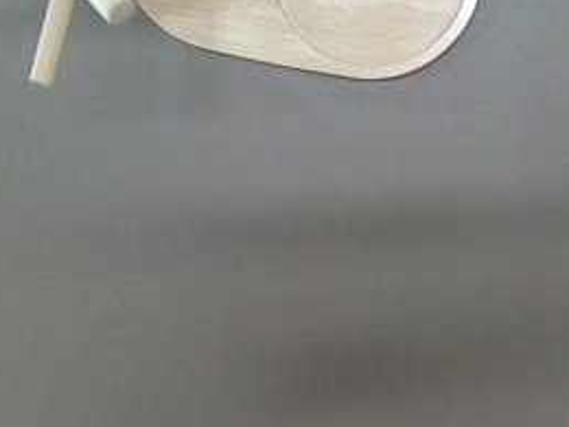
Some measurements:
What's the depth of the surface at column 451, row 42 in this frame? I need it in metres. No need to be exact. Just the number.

0.51

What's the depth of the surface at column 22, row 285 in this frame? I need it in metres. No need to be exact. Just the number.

0.59

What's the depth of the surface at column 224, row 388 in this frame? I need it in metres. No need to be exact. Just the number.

0.58

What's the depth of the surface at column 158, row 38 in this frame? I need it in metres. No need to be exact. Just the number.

0.55

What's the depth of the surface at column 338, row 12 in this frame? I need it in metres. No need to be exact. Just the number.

0.52

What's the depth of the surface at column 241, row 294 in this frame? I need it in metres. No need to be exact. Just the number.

0.57

